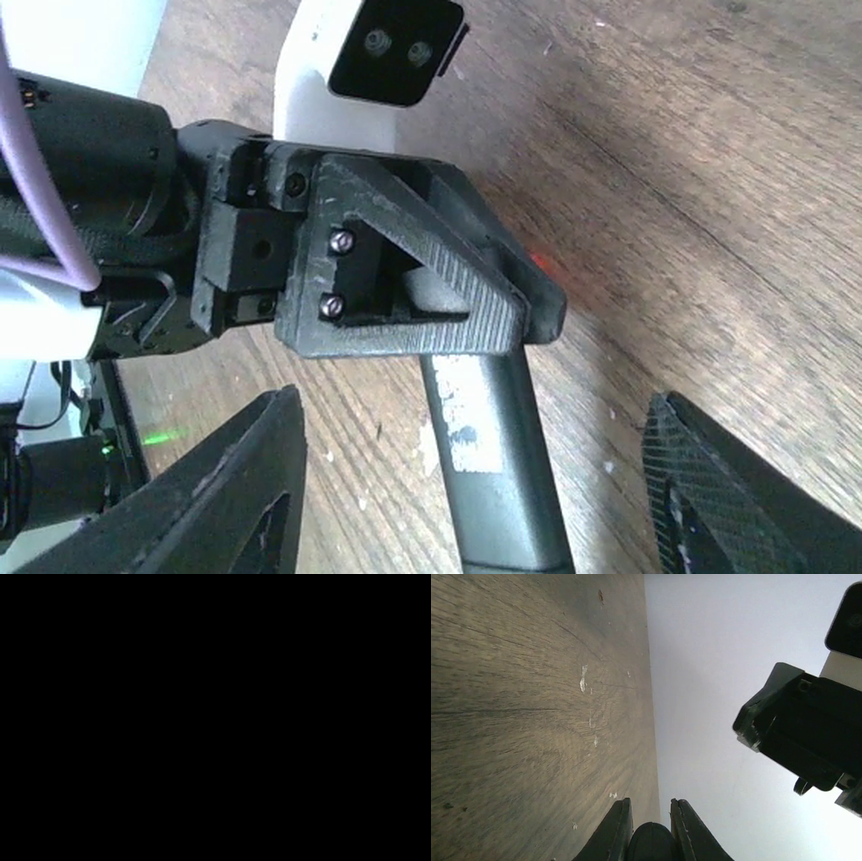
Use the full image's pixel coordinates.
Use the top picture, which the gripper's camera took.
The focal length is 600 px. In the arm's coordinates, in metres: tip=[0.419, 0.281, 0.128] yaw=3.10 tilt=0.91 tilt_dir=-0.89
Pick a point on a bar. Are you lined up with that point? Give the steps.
Bar: at (491, 459)
Spot straight below the gripper: (730, 384)
Gap right in the image ≈ -0.051 m
Gap up in the image ≈ -0.020 m
Image right, in the arm's axes = (cos(yaw), sin(yaw)) = (cos(3.10), sin(3.10)) = (-0.999, 0.042)
Image up, in the arm's axes = (-sin(yaw), cos(yaw)) = (-0.042, -0.999)
Move = gap right × image right + gap up × image up = -0.051 × (-0.999, 0.042) + (-0.020) × (-0.042, -0.999) = (0.052, 0.018) m
Target = tip + move = (0.419, 0.281) + (0.052, 0.018) = (0.471, 0.299) m
Distance to move = √(0.052² + 0.018²) = 0.055 m
Lined up (within 0.02 m)? 0.055 ≥ 0.02, so no
